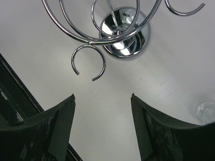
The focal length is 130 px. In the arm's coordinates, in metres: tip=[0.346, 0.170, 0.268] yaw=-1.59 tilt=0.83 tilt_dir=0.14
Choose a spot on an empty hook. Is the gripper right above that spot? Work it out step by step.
Empty hook: at (89, 61)
Where the gripper would land: (120, 82)
Offset right in the picture ≈ -0.097 m
Offset up in the picture ≈ 0.065 m
Picture right, in the arm's axes = (cos(yaw), sin(yaw)) = (cos(-1.59), sin(-1.59)) = (-0.019, -1.000)
Picture up, in the arm's axes = (-sin(yaw), cos(yaw)) = (1.000, -0.019)
Move = offset right × picture right + offset up × picture up = -0.097 × (-0.019, -1.000) + 0.065 × (1.000, -0.019) = (0.067, 0.096) m
Goal = tip + move = (0.346, 0.170) + (0.067, 0.096) = (0.413, 0.266) m
Length of the move = √(0.067² + 0.096²) = 0.117 m
Lined up (within 0.02 m)? 0.117 ≥ 0.02, so no
